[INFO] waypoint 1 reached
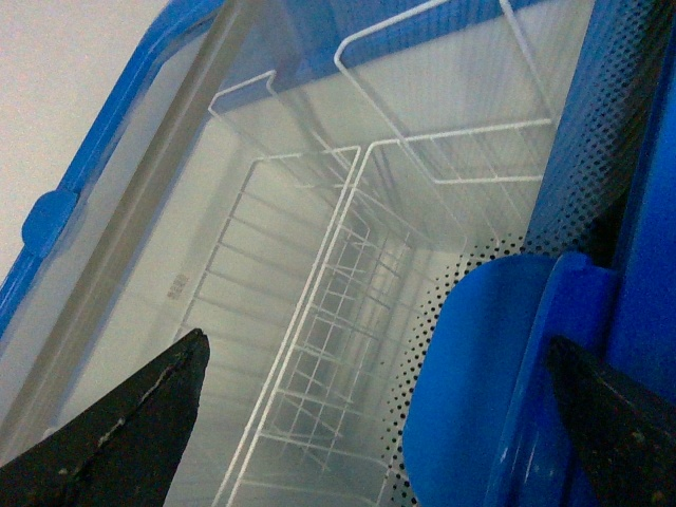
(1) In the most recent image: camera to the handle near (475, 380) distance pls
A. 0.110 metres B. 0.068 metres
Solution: A
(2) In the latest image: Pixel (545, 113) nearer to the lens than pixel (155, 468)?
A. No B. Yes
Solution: A
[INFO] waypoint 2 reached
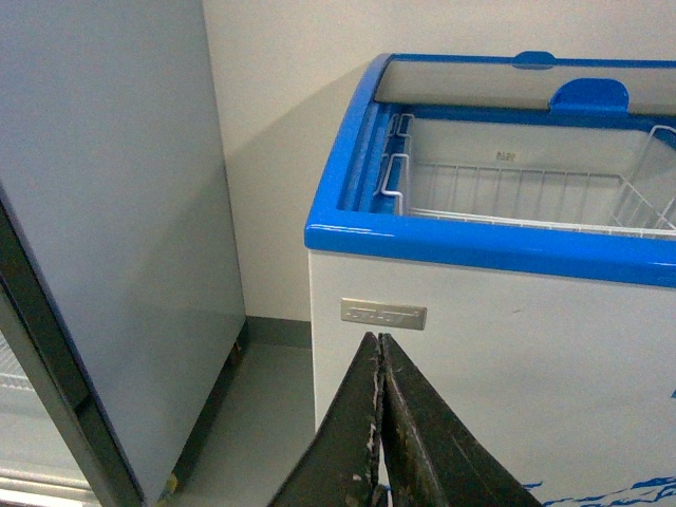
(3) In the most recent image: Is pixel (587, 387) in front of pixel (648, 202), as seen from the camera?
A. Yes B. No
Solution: A
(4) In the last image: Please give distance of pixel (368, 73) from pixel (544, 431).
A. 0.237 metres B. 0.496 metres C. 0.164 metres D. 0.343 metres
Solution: B
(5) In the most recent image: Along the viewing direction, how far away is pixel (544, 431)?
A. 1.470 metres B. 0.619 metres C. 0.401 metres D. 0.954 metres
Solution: C
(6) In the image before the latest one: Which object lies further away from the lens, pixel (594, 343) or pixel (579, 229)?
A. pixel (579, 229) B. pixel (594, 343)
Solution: A
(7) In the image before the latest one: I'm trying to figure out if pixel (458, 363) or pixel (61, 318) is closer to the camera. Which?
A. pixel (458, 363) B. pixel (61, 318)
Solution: A
